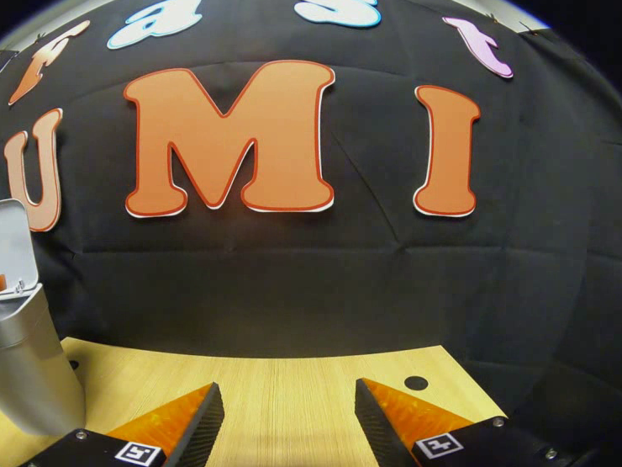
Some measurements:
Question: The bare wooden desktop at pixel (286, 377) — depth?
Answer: 20.2 inches

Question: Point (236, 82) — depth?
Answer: 15.5 inches

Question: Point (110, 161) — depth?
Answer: 15.3 inches

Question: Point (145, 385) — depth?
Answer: 16.2 inches

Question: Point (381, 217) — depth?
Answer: 19.6 inches

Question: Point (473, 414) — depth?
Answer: 14.1 inches

